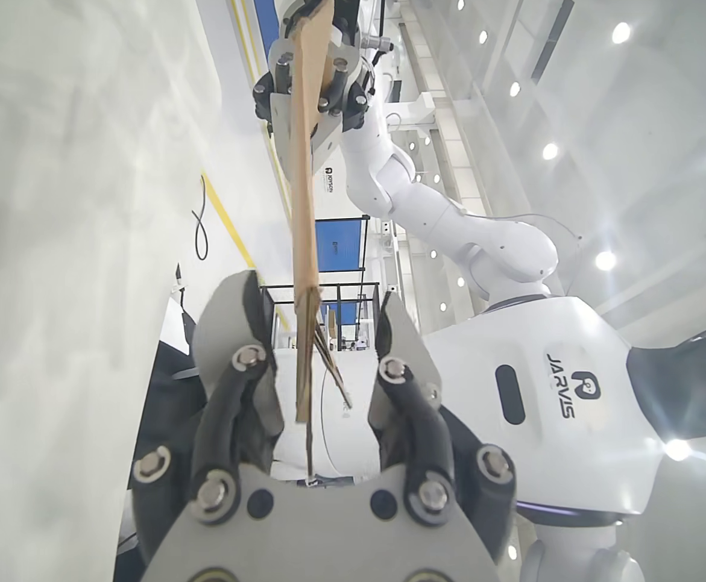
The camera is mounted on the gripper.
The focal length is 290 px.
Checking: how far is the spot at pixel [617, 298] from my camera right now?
3.78 m

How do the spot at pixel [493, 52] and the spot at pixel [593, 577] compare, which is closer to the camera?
The spot at pixel [593, 577]

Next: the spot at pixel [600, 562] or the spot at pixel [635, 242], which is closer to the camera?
The spot at pixel [600, 562]

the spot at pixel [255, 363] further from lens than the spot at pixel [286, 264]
No

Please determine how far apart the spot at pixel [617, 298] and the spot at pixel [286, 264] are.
4.27 m

